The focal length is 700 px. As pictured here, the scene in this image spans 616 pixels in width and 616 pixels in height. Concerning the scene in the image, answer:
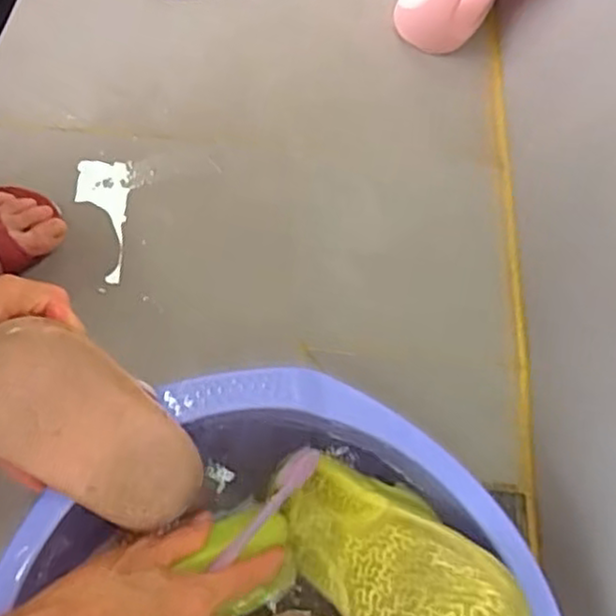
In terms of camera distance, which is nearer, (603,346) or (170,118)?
(603,346)

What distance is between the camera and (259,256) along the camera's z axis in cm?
66.7

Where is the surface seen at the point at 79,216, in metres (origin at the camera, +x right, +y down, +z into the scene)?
(-0.216, -0.086, 0.631)

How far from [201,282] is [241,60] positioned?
233 millimetres

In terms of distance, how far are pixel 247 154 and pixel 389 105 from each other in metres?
0.158

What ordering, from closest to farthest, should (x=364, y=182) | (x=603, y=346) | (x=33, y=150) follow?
1. (x=603, y=346)
2. (x=33, y=150)
3. (x=364, y=182)

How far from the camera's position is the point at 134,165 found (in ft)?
2.110

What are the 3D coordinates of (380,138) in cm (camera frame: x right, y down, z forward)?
(7.1, -17.2, 69.8)

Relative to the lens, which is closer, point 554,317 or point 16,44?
point 554,317

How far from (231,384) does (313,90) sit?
0.357 m

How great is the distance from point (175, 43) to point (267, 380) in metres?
0.397

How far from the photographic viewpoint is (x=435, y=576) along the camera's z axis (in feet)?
1.532

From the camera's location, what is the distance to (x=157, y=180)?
2.119ft

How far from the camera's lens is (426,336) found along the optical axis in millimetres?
689

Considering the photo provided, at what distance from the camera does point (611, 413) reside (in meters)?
0.534

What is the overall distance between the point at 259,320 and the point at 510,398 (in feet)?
0.747

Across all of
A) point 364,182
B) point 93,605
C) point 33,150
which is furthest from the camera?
point 364,182

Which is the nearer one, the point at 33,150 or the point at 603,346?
the point at 603,346

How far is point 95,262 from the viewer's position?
0.633m

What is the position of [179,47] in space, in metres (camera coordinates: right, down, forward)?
(-0.132, -0.271, 0.681)

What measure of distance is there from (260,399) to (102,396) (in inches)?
4.14

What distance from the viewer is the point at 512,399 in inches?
26.67

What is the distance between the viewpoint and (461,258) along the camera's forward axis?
702mm
